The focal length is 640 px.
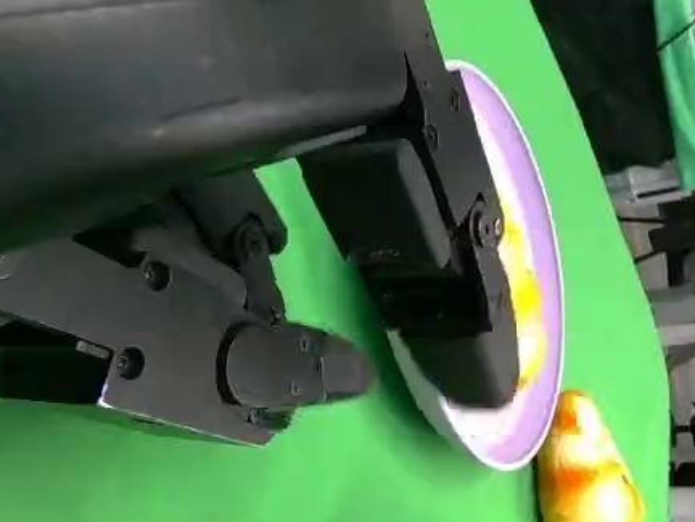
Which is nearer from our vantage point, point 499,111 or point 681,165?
point 499,111

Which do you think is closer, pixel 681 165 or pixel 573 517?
pixel 573 517

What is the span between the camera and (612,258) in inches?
24.20

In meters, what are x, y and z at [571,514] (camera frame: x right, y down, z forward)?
(0.129, 0.146, 0.347)

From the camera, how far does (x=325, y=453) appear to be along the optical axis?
22.0 centimetres

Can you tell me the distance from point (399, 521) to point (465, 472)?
0.205 ft

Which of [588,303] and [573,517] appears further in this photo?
[588,303]

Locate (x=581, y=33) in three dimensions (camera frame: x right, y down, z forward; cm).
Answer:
(33.1, -32.4, 87.4)

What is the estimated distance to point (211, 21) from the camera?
69 mm

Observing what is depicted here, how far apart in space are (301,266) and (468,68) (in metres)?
0.15

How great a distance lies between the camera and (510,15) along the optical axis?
0.47 metres

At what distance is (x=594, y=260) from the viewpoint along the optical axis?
1.814ft

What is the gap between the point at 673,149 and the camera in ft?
3.11

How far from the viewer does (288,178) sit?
229 millimetres

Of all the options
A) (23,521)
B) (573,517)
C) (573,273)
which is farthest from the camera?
(573,273)

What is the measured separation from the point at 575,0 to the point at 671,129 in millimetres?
254

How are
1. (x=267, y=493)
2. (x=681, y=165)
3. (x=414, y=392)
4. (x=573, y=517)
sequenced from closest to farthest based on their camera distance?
(x=267, y=493), (x=414, y=392), (x=573, y=517), (x=681, y=165)

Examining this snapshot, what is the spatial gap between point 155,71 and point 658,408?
75.0 centimetres

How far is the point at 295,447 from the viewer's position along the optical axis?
208 mm

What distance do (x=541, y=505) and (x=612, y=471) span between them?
0.05m

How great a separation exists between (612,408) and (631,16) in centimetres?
58.0

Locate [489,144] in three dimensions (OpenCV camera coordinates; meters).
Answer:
(0.083, -0.068, 0.364)

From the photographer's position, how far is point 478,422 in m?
0.30
